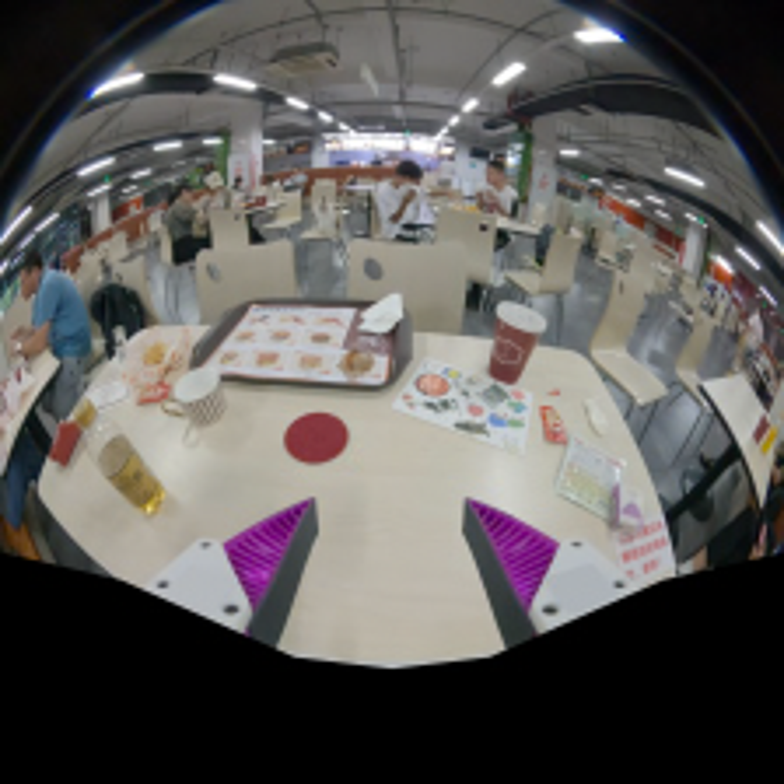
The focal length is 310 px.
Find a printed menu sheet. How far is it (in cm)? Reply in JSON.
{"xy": [477, 407], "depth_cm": 47.8}
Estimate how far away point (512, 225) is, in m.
1.872
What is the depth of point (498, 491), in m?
0.364
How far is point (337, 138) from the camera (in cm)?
511.5
